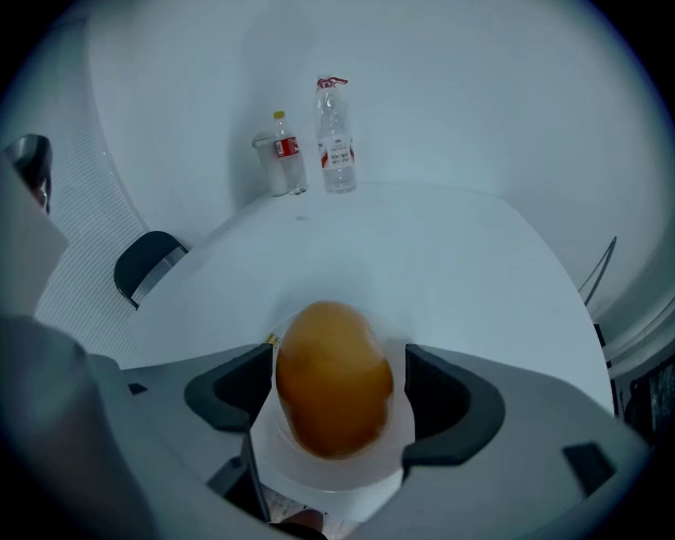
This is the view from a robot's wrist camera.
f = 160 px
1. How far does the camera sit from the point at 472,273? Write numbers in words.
eighteen centimetres
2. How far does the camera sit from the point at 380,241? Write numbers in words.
twenty-five centimetres
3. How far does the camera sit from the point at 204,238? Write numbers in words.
thirty-seven centimetres
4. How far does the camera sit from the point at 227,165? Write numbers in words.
forty-nine centimetres
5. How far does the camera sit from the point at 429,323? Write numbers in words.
fourteen centimetres
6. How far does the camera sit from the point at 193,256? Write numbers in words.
thirty-one centimetres
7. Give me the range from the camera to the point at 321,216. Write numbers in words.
thirty-four centimetres
